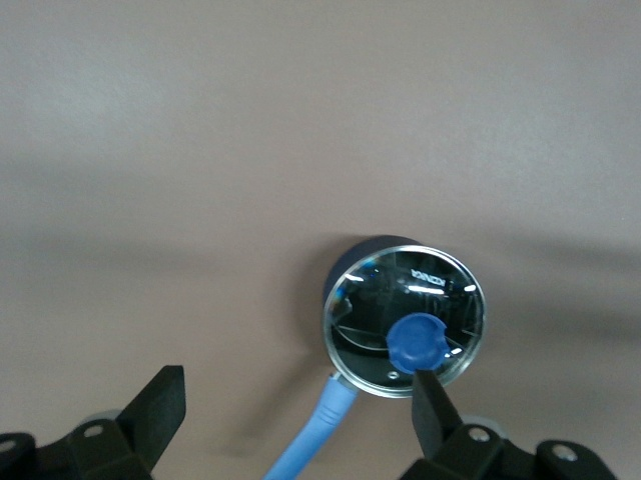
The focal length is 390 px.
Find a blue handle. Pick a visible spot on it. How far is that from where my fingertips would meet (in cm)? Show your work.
Where the fingertips would meet: at (299, 390), depth ~ 16.4 cm
Blue handle: at (337, 399), depth ~ 42.2 cm
Ahead = object depth - fingertip depth = 42.2 - 16.4 = 25.8 cm
Right of the fingertips ~ 2.5 cm
Down from the fingertips ~ 10.7 cm
Distance = sqrt(ahead**2 + right**2 + down**2) = sqrt(25.8**2 + 2.5**2 + 10.7**2) = 28.0 cm
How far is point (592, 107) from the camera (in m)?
0.453
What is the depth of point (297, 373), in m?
0.500
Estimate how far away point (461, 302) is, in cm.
40.2
